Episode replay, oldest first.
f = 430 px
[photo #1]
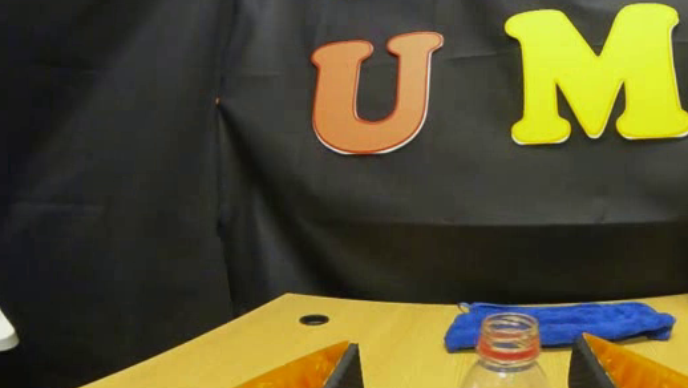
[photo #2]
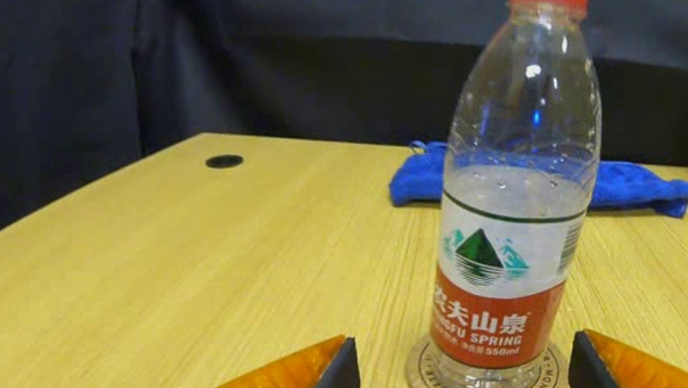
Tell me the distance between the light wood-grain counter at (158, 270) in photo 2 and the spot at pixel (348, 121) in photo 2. 15.8 inches.
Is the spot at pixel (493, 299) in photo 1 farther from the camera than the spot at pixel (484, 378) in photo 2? Yes.
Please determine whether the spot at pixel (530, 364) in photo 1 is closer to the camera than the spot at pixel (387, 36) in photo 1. Yes.
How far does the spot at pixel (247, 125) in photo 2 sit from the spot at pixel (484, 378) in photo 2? 24.4 inches.
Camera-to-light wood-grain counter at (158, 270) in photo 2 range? 12.3 inches.
